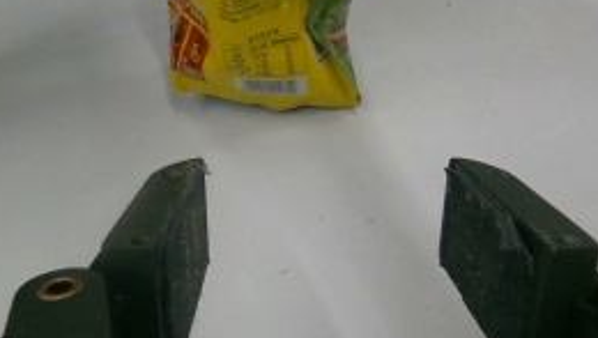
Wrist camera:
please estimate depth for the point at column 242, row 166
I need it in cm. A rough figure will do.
24
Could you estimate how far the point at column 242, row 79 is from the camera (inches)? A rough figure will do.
9
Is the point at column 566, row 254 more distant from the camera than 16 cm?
no
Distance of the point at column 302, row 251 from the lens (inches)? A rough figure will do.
8
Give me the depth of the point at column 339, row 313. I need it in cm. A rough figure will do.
18
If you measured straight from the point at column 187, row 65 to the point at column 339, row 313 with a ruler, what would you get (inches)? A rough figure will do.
5
